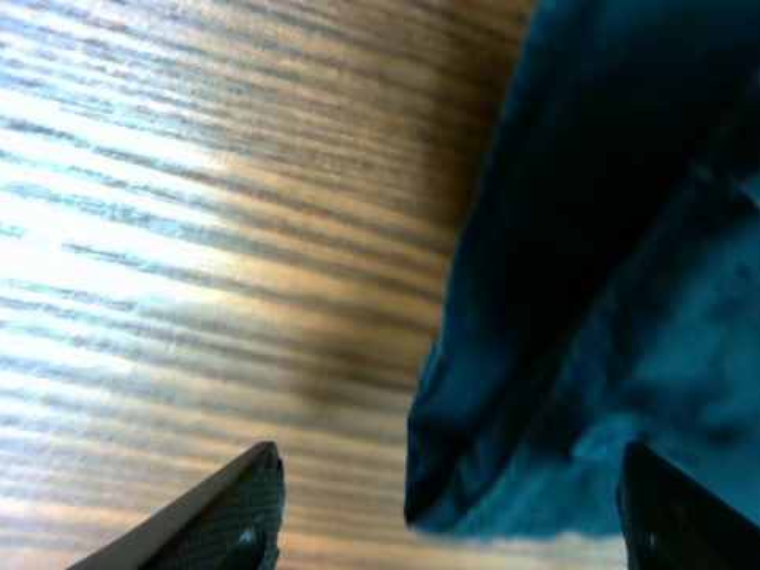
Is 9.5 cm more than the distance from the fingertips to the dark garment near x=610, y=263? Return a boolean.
true
